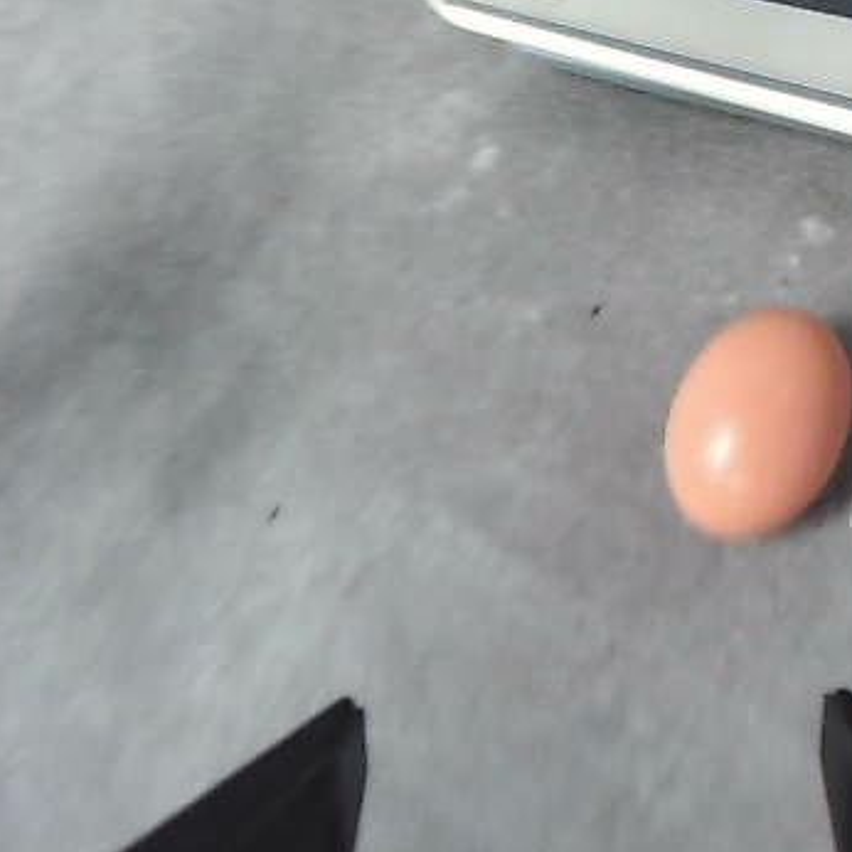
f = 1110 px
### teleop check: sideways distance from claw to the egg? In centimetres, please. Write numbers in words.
Four centimetres to the right.

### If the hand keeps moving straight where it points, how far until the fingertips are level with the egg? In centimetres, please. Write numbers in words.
Fifteen centimetres.

